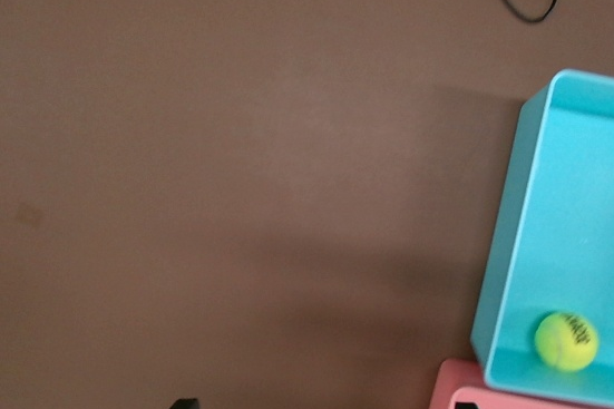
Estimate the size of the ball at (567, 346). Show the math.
Physical size ≈ 6.7 cm
Opposite edges: (567, 312), (567, 370)
Size in the image = 370 − 312 = 58 px
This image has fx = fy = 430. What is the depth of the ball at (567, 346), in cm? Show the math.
Distance from the camera = focal length × physical size / size in the image = 430 × 6.7 / 58 = 49.7 cm
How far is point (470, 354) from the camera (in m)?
0.55
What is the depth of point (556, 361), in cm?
49.9
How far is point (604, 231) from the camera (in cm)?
51.7
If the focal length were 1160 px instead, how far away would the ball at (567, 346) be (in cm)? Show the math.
Distance from the camera = focal length × physical size / size in the image = 1160 × 6.7 / 58 = 134.0 cm
